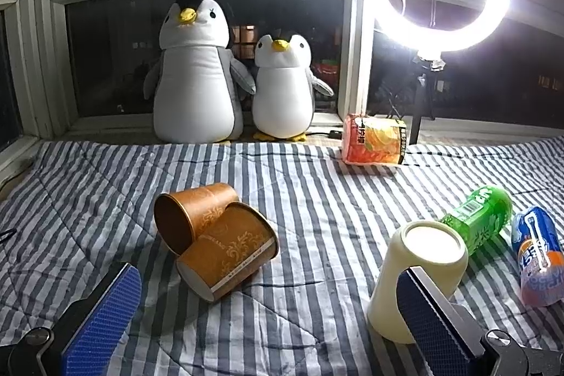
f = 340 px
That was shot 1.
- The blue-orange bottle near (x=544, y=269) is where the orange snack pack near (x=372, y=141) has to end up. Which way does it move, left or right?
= right
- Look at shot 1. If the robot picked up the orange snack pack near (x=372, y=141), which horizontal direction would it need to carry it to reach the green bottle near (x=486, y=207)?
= right
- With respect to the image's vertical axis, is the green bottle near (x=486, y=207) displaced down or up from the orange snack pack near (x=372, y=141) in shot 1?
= down
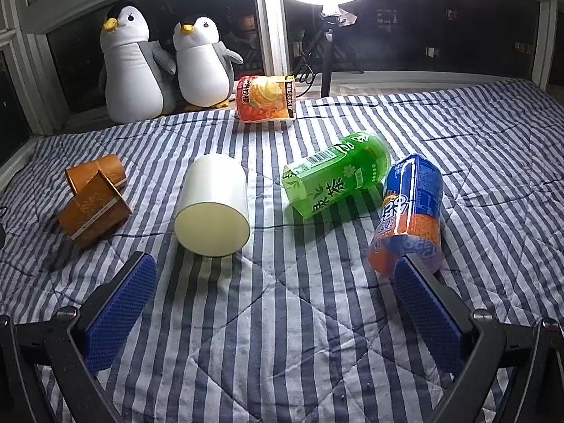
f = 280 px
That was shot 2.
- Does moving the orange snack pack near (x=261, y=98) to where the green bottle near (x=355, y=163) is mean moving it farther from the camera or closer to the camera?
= closer
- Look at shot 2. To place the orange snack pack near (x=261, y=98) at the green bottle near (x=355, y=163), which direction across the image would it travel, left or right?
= right
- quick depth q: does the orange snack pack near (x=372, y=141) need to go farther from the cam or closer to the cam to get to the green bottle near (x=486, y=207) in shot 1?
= closer
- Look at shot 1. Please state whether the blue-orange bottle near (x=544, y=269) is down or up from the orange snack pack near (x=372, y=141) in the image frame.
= down
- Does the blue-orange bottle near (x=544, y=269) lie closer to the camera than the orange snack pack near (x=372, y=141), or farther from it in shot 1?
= closer
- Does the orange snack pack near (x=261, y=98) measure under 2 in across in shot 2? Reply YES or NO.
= NO
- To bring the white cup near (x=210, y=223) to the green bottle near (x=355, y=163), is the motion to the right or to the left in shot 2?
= right
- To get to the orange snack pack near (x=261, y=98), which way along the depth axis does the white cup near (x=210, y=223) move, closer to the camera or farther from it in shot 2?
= farther
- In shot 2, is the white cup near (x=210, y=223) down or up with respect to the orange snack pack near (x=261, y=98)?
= down
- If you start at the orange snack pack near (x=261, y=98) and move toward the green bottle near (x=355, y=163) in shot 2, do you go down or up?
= down
